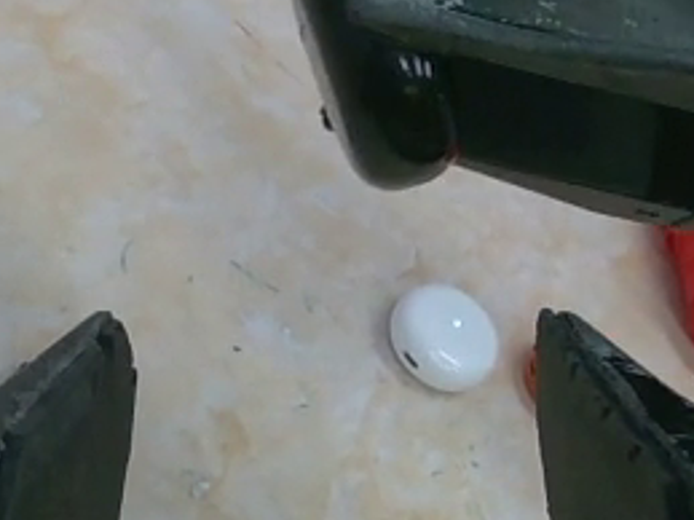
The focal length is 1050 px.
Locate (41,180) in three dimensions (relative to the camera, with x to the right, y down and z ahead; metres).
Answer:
(-0.124, -0.032, 0.422)

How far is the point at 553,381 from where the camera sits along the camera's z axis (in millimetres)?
136

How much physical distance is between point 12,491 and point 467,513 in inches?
13.57

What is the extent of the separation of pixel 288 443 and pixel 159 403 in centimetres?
5.1

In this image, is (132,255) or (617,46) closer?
(617,46)

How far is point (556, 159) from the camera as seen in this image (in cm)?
20.5

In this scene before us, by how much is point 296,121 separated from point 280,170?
38 millimetres

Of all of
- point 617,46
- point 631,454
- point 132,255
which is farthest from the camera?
point 132,255

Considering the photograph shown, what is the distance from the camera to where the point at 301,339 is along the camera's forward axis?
433 mm

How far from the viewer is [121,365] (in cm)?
13.7

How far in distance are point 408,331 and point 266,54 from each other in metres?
0.178

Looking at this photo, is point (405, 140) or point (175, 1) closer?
point (405, 140)

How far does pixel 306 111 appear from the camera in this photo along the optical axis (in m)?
0.524

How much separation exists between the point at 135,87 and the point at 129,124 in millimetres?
26

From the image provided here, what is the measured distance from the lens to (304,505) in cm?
38.7

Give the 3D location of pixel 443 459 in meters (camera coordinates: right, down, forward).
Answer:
(0.039, 0.080, 0.430)

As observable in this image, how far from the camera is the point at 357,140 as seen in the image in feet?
0.546

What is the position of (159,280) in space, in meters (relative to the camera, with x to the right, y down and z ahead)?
(-0.075, 0.008, 0.419)

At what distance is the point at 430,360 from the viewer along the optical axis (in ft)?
1.443

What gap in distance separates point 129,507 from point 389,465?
4.26 inches

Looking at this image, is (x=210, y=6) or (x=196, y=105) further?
(x=210, y=6)

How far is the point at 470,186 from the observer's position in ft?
1.799

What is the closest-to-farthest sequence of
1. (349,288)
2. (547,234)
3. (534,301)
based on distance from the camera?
1. (349,288)
2. (534,301)
3. (547,234)
